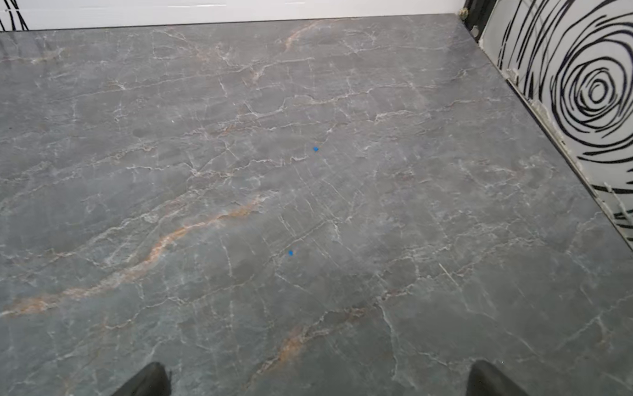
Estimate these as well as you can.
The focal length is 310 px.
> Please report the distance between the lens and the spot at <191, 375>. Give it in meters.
It's about 0.177 m away.
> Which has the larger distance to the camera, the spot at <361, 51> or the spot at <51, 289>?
the spot at <361, 51>
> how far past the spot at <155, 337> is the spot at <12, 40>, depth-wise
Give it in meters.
The spot at <12, 40> is farther by 0.173 m.
